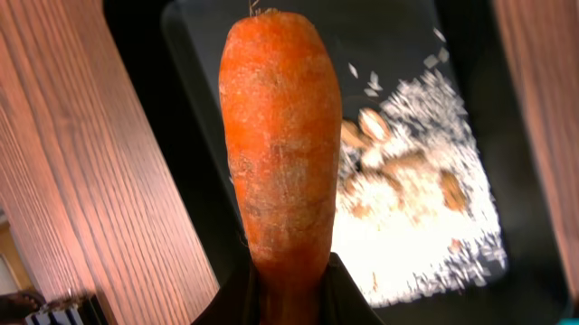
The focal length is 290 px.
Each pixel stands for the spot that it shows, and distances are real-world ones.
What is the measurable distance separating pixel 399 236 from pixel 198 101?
164 millimetres

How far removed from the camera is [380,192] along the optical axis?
178mm

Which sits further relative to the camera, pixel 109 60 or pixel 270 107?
pixel 109 60

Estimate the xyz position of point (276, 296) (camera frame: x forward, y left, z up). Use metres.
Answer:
(0.073, 0.004, -0.033)

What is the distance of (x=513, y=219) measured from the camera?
0.570 feet

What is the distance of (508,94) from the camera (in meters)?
0.147

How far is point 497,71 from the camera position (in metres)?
0.147

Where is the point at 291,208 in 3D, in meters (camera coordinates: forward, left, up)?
(0.066, 0.000, -0.010)

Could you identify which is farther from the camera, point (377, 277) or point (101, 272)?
point (101, 272)

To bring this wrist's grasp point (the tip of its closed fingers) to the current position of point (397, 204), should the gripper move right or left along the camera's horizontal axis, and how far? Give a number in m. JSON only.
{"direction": "right", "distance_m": 0.066}

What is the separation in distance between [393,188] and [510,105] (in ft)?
0.239

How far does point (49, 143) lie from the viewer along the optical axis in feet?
0.790

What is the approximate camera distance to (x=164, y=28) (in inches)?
7.95

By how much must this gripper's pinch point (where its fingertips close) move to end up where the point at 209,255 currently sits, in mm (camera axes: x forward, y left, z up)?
(92, 51, -26)

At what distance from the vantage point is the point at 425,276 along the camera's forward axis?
7.86 inches

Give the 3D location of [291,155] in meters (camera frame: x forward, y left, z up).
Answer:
(0.061, 0.000, 0.002)

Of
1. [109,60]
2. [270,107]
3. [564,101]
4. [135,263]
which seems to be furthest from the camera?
[135,263]

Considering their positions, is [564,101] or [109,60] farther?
[109,60]

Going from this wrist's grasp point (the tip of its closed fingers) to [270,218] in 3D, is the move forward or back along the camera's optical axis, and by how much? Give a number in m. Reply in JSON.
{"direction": "back", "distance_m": 0.029}

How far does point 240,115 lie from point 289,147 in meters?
0.012

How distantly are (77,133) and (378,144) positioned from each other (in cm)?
23.2

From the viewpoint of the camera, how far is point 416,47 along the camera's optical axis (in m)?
0.175

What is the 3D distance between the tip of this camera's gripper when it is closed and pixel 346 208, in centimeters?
10.2

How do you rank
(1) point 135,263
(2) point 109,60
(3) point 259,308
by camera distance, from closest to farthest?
(3) point 259,308
(2) point 109,60
(1) point 135,263

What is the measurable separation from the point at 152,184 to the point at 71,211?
3.39 inches

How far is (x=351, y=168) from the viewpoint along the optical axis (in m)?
0.190

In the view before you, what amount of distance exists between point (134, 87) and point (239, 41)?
15.0 cm
